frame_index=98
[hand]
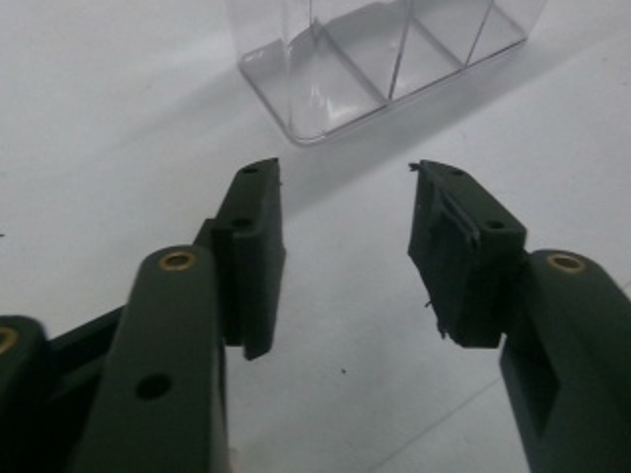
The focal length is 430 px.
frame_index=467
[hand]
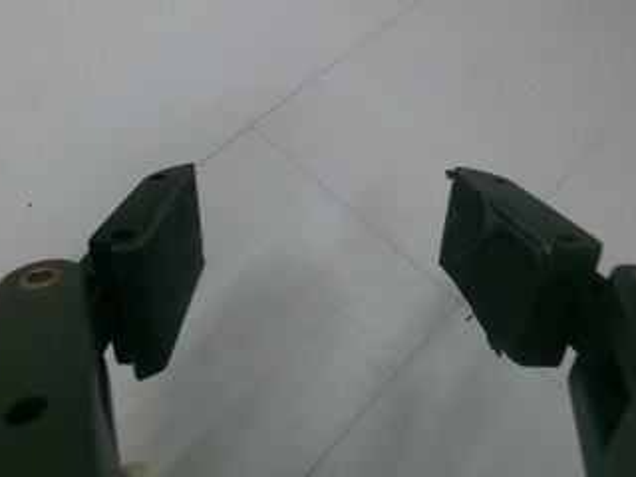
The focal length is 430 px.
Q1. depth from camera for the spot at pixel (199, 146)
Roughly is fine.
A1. 15 cm.

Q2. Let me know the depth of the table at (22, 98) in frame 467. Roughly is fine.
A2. 16 cm.

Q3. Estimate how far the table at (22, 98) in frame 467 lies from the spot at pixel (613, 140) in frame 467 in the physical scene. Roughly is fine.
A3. 22 cm.

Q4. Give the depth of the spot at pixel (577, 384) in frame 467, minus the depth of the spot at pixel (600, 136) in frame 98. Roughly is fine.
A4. -10 cm.

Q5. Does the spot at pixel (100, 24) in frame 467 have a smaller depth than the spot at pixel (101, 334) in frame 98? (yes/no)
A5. No.

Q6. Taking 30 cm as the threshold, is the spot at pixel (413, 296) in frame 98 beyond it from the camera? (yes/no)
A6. No.

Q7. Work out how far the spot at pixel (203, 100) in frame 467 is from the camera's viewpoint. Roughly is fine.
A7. 16 cm.

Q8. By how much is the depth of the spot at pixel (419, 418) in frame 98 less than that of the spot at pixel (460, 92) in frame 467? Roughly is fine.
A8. 4 cm.

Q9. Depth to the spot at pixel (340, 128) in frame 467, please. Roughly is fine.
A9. 16 cm.

